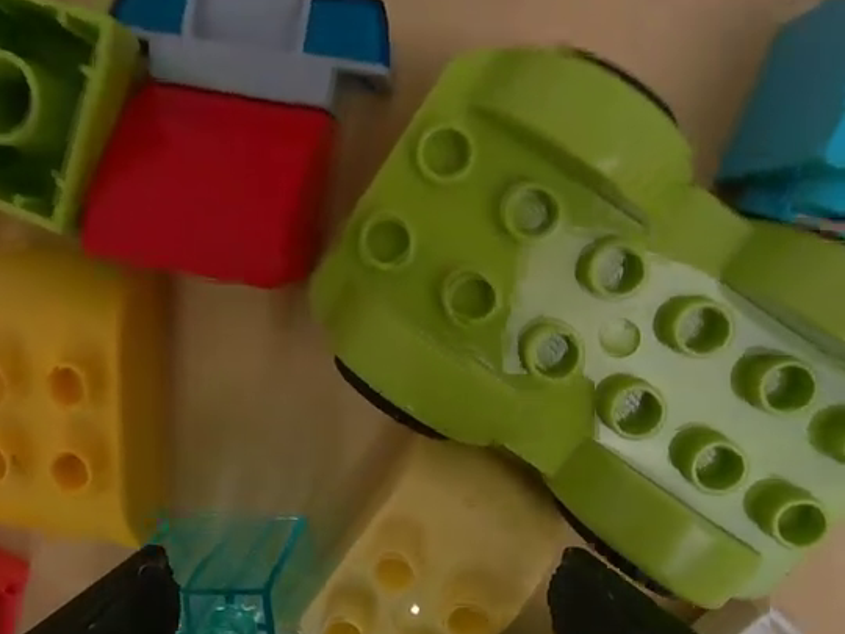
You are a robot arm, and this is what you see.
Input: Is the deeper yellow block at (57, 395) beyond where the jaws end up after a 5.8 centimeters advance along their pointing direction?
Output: no
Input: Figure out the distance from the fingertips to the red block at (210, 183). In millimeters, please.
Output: 66 millimeters
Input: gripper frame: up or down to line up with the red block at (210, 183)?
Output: up
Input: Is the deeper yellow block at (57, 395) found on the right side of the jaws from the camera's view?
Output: no
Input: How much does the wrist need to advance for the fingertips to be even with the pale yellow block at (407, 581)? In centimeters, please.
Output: 1.3 centimeters
